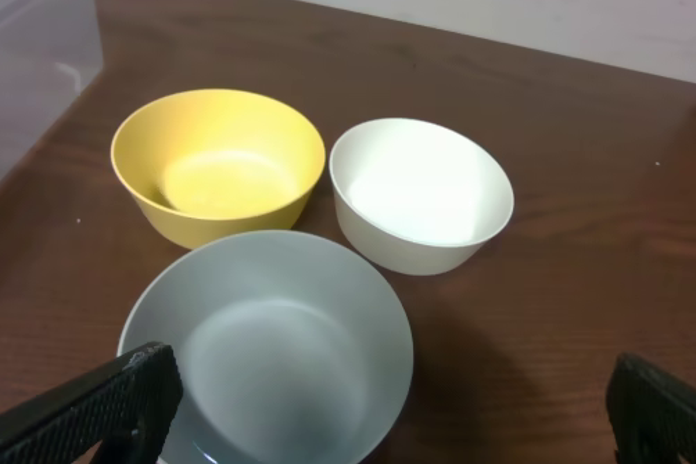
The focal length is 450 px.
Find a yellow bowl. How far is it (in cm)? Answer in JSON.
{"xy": [216, 148], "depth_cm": 31.7}
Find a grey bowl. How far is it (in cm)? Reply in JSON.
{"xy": [272, 308], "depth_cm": 24.8}
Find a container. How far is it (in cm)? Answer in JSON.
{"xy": [22, 27], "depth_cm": 25.0}
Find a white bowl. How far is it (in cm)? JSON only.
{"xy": [423, 186], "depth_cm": 33.9}
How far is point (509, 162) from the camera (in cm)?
39.6
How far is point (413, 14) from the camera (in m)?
0.552
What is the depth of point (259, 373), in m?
0.223
